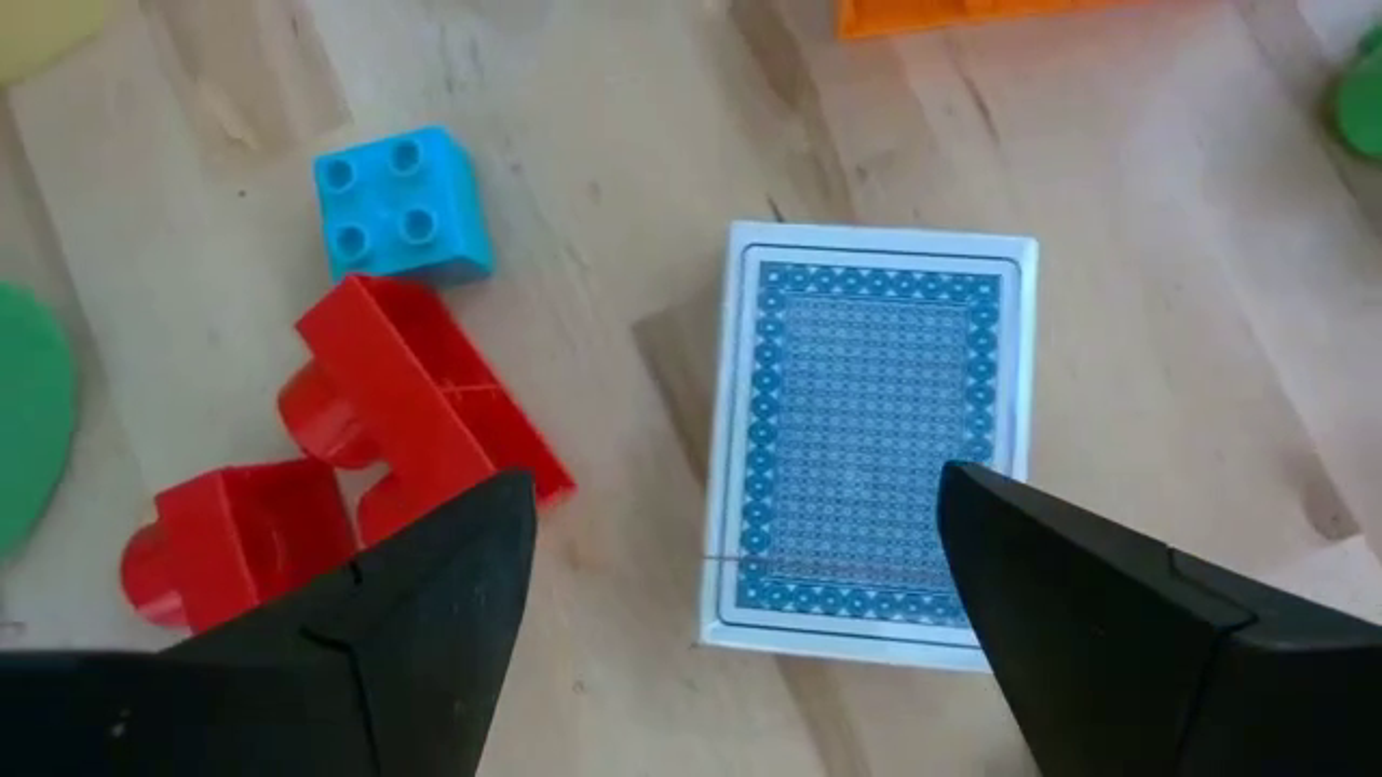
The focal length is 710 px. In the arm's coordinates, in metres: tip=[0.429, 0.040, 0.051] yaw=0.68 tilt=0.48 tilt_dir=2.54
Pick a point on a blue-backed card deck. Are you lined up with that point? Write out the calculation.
Blue-backed card deck: at (871, 432)
Spot straight below the gripper: (764, 490)
Error right in the picture ~ 0.021 m
Error up in the picture ~ 0.012 m
Picture right, in the arm's axes = (cos(yaw), sin(yaw)) = (cos(0.68), sin(0.68)) = (0.778, 0.629)
Picture up, in the arm's axes = (-sin(yaw), cos(yaw)) = (-0.629, 0.778)
Move = error right * picture right + error up * picture up = 0.021 * (0.778, 0.629) + 0.012 * (-0.629, 0.778) = (0.009, 0.023) m
Goal = tip + move = (0.429, 0.040) + (0.009, 0.023) = (0.438, 0.063) m
Length of the move = sqrt(0.009**2 + 0.023**2) = 0.025 m
Lined up (within 0.02 m)? 0.025 >= 0.02, so no
